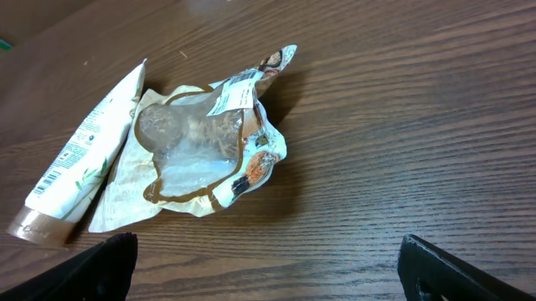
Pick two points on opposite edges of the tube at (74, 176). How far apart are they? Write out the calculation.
Actual size ~ 19.4 cm
Edges: (31, 241), (144, 74)
Apparent size = sqrt((144 - 31)**2 + (241 - 74)**2) = 202 px
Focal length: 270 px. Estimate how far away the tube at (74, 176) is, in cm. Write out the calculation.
Depth = focal length * actual size / apparent size = 270 * 19.4 / 202 = 25.9 cm
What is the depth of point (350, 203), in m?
0.174
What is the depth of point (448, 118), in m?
0.171
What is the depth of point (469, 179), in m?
0.152
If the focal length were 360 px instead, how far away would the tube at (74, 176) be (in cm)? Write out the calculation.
Depth = focal length * actual size / apparent size = 360 * 19.4 / 202 = 34.6 cm
